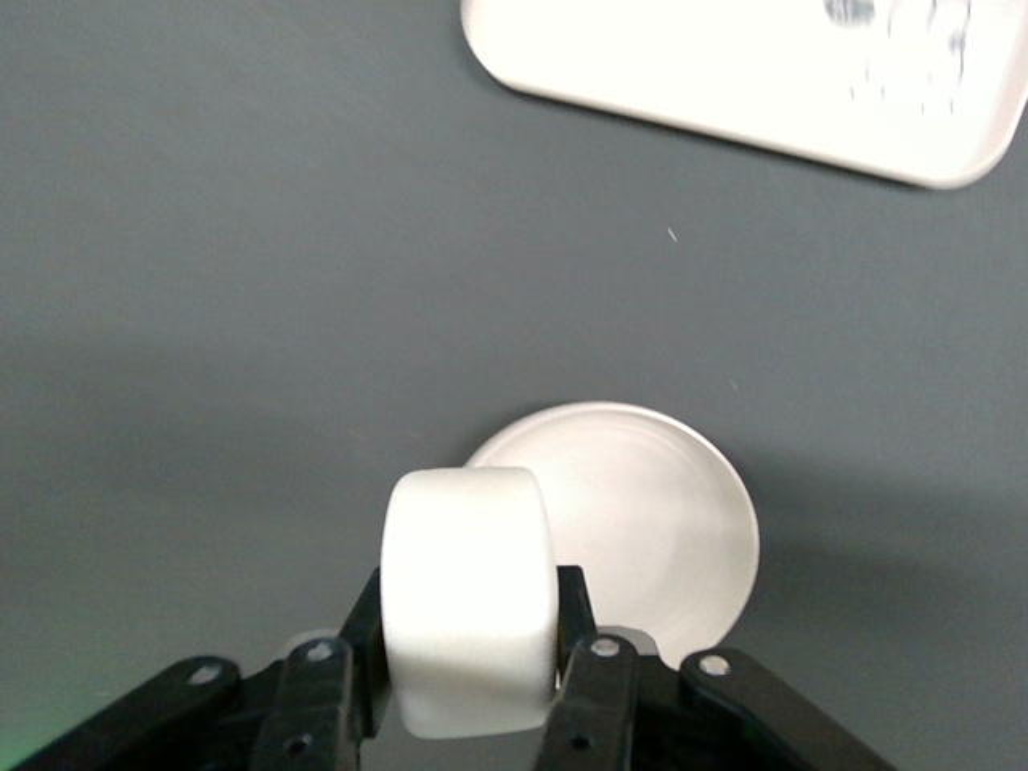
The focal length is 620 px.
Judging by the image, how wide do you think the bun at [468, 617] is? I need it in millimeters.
The width of the bun at [468, 617] is 36 mm.
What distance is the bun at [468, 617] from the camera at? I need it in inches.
The depth of the bun at [468, 617] is 4.9 in.
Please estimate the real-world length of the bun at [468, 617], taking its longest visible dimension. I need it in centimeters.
At full length, the bun at [468, 617] measures close to 5.7 cm.
